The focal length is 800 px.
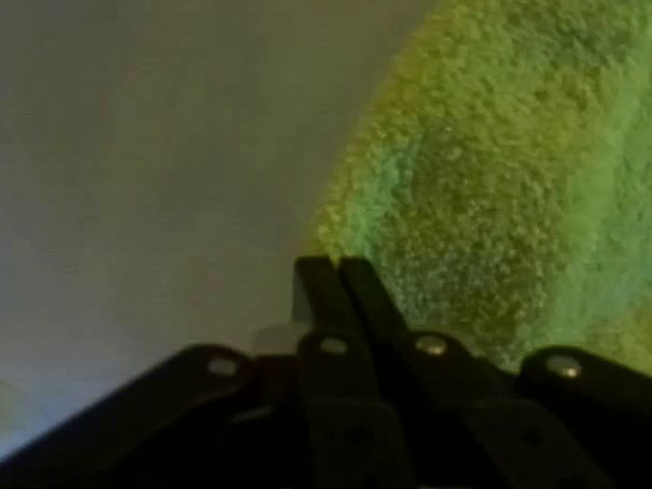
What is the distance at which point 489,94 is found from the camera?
0.590ft

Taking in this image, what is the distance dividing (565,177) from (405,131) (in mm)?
36

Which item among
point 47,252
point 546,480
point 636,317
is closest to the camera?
point 546,480

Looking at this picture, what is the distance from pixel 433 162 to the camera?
180mm

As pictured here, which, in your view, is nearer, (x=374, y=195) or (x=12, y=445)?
(x=374, y=195)

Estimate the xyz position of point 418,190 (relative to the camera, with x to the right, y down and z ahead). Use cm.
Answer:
(2.0, -1.2, 18.1)

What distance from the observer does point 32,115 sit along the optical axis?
26.7cm

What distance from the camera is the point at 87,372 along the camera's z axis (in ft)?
1.011

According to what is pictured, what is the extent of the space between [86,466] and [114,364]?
0.703 ft

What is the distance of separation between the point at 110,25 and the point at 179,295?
0.315ft

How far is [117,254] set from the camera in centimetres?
28.1

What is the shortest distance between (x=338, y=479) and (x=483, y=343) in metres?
0.103

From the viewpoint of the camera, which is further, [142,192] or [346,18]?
[142,192]

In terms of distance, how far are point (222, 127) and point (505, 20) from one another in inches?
3.97

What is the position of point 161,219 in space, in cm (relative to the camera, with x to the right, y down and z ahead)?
(-5.7, -0.8, 27.0)

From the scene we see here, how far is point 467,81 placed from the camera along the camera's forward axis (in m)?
0.179

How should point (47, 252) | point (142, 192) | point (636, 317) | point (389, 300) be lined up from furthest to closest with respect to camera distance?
point (47, 252) → point (142, 192) → point (636, 317) → point (389, 300)

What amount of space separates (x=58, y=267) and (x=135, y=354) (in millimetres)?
44

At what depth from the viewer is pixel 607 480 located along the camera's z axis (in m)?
0.098

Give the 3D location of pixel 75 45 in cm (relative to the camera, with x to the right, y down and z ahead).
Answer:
(-8.2, -6.6, 25.2)

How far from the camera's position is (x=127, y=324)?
29.3 centimetres

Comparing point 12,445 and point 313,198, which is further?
point 12,445

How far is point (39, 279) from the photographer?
0.296 m
